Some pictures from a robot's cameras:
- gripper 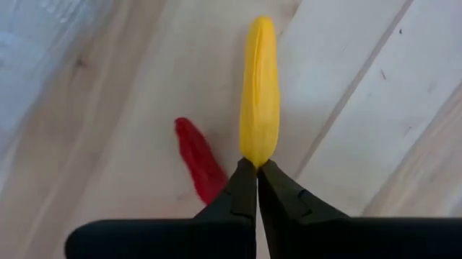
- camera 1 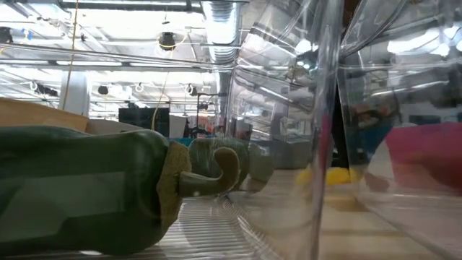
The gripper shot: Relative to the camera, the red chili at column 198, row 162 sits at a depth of 11.5 cm.
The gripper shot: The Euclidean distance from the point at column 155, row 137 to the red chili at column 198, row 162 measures 2.5 cm.
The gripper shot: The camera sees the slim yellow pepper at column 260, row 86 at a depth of 9.7 cm.
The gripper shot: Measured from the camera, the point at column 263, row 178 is 8.6 cm away.
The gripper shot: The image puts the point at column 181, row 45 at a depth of 10.8 cm.
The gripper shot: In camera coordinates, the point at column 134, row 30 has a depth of 10.6 cm.
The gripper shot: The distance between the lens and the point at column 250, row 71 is 9.8 cm.
